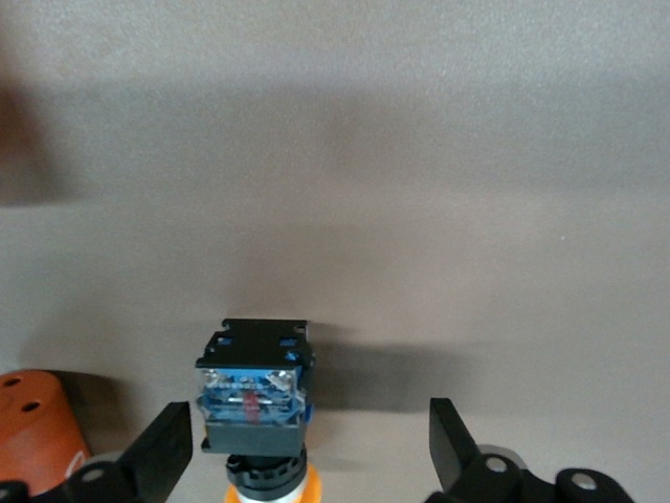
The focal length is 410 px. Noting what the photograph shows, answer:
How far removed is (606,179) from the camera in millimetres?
123

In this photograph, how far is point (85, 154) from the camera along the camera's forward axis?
12.9 centimetres

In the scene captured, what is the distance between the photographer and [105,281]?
0.488 ft

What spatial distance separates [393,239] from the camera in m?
0.14

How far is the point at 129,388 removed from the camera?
17.1cm

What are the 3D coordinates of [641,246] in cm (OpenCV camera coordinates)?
(9.9, -0.3, 13.1)

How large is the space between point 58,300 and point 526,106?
17.6 cm

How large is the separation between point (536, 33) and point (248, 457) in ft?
0.54

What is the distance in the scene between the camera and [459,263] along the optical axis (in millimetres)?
138

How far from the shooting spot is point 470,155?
4.82 inches

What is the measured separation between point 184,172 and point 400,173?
69 millimetres

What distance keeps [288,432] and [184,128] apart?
104 mm

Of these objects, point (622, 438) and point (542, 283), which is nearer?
point (542, 283)

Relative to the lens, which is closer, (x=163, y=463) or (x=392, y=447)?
(x=163, y=463)

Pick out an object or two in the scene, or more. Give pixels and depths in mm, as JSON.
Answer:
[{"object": "yellow-orange-capped button", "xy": [254, 389], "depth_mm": 132}]

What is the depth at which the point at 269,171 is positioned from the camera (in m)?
0.13

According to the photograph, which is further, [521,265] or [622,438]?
[622,438]

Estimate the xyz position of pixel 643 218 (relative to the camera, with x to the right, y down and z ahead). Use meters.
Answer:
(0.096, -0.012, 0.127)
